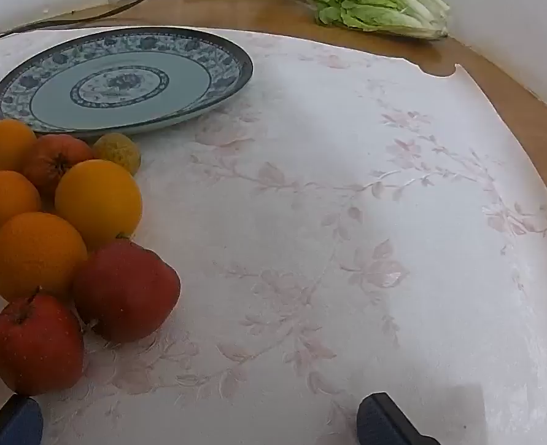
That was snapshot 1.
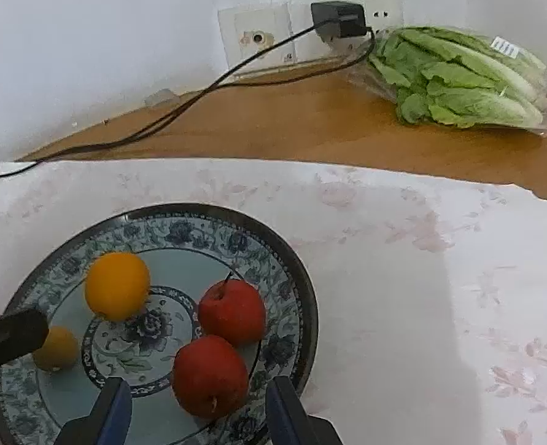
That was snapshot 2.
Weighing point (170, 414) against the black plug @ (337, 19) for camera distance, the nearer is point (170, 414).
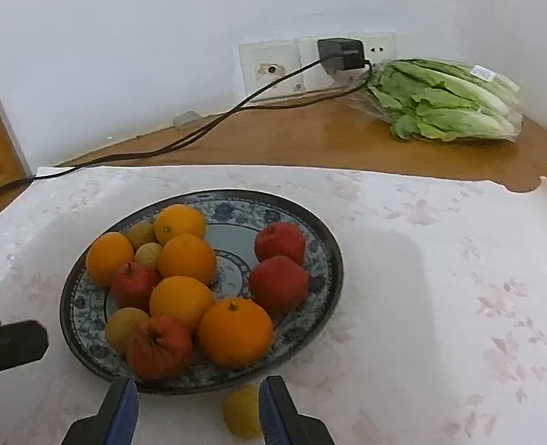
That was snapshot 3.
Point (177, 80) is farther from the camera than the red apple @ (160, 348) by 33.4 centimeters.
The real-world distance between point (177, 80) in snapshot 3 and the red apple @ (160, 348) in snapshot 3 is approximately 42.6 centimeters.
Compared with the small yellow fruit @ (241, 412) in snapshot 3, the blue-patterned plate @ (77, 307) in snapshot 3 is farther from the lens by 6.1 centimeters.
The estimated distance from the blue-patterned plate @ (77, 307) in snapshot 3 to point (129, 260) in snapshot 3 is 4.5 centimeters.
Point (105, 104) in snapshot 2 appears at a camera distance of 41.7 centimeters.
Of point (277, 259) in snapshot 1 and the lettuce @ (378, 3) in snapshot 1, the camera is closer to point (277, 259) in snapshot 1.
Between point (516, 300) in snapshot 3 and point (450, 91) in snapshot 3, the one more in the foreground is point (516, 300) in snapshot 3.
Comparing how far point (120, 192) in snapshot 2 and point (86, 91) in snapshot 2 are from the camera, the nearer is point (120, 192) in snapshot 2.
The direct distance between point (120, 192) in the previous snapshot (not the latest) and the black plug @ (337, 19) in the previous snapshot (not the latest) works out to 30.4 centimeters.
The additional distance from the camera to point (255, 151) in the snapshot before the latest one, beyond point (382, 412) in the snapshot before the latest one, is 17.9 centimeters.
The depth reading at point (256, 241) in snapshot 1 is 15.5 centimeters.
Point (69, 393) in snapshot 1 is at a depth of 9.9 centimeters.
